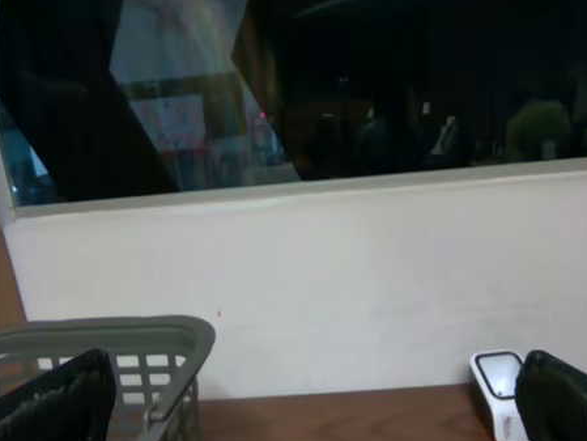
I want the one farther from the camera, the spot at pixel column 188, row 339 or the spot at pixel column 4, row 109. spot at pixel column 4, row 109
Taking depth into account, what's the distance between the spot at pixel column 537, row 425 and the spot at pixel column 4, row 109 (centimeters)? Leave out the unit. 86.2
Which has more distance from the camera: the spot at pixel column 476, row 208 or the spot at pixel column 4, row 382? spot at pixel column 476, row 208
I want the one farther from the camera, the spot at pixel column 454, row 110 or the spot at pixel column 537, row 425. spot at pixel column 454, row 110
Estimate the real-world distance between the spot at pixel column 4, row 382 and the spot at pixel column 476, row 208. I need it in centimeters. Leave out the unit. 67.4
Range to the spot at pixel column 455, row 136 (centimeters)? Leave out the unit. 68.1
